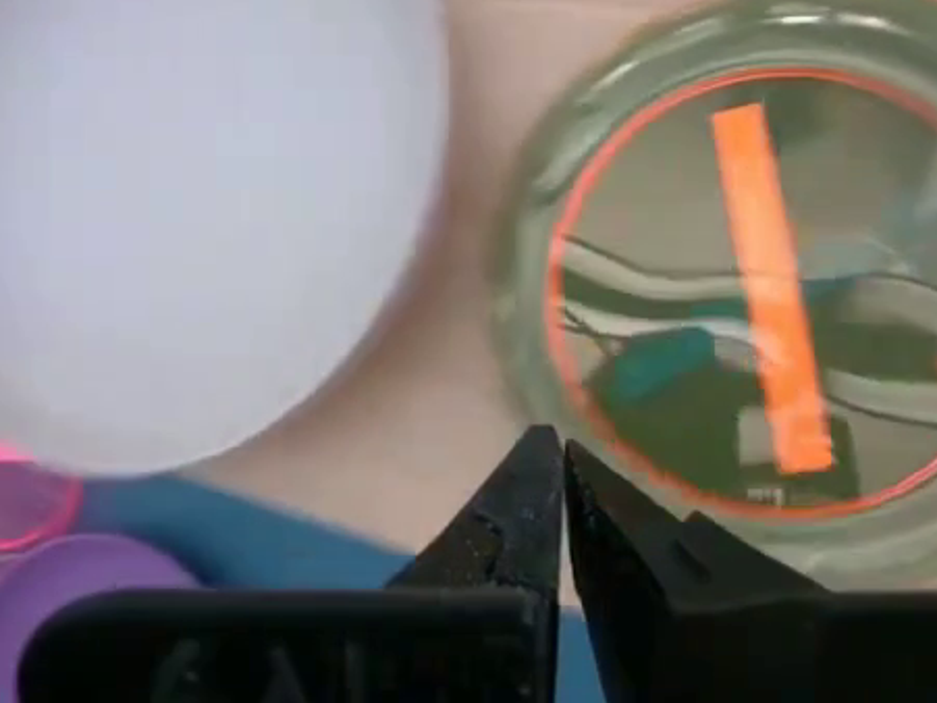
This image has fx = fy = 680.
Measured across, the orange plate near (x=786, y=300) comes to 13 millimetres.
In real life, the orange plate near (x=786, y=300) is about 97 millimetres long.
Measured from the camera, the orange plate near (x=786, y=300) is 177 millimetres away.
